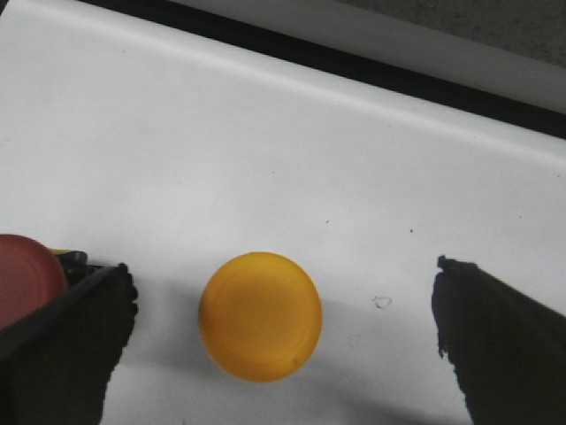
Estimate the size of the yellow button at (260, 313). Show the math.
Physical span ≈ 3.8 cm
Endpoints: (260, 252), (260, 381)
Span in pixels = 381 − 252 = 129 px
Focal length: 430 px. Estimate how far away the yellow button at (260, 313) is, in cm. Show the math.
Distance = focal length × physical span / span in pixels = 430 × 3.8 / 129 = 12.7 cm
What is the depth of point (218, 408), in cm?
19.0
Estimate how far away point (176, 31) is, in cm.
24.7
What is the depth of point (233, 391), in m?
0.19
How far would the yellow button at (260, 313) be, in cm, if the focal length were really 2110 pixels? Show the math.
Distance = focal length × physical span / span in pixels = 2110 × 3.8 / 129 = 62.2 cm
